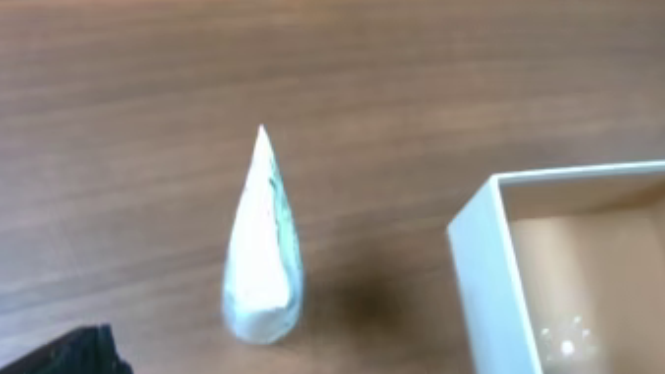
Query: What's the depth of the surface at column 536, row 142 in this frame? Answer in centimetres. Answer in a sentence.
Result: Relative to the camera, the surface at column 536, row 142 sits at a depth of 53.4 centimetres.
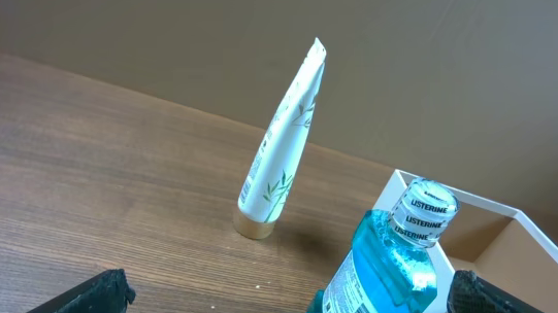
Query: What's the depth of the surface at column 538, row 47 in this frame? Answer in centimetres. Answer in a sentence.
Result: Relative to the camera, the surface at column 538, row 47 sits at a depth of 56.5 centimetres.
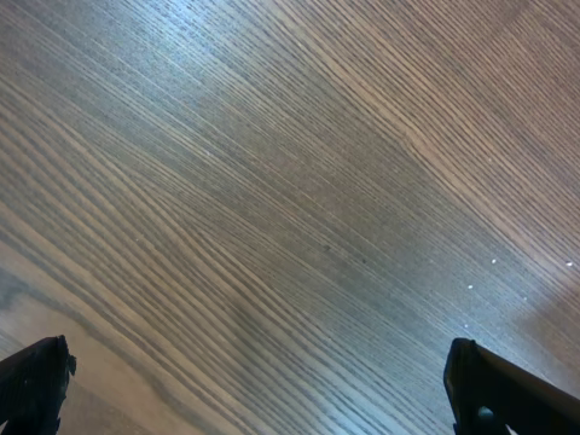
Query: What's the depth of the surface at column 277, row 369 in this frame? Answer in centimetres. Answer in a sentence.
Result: Relative to the camera, the surface at column 277, row 369 sits at a depth of 28.0 centimetres.
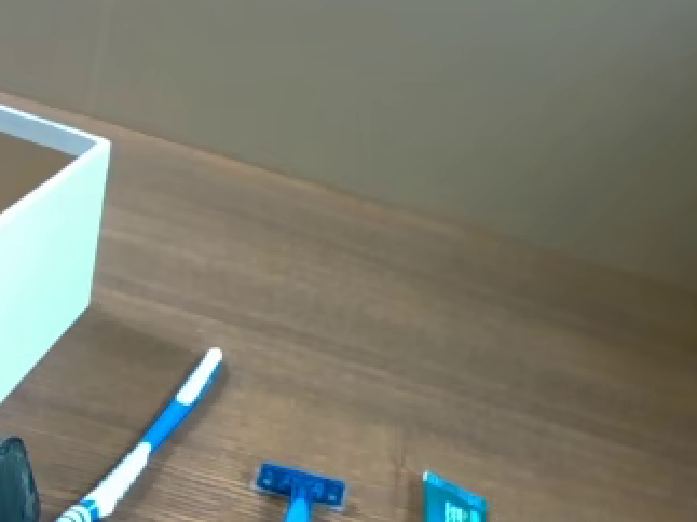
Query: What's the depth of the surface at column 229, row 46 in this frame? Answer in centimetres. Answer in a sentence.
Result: Relative to the camera, the surface at column 229, row 46 sits at a depth of 57.4 centimetres.
